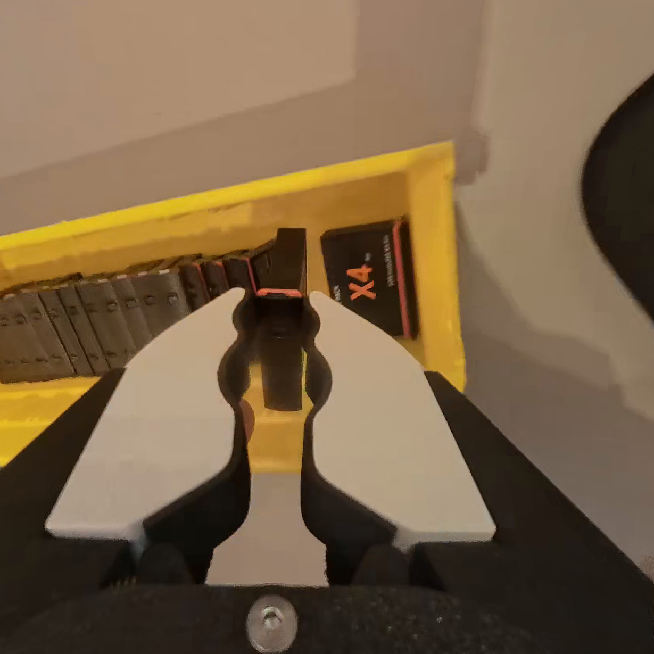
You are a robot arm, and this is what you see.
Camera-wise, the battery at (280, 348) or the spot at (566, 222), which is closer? The battery at (280, 348).
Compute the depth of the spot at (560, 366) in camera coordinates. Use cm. 23.7 cm.
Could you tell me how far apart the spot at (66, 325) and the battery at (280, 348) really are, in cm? 16.0 cm.
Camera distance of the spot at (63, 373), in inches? 9.5 in.
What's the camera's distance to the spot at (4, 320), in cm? 23.2 cm.
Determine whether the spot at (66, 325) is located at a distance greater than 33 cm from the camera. No.
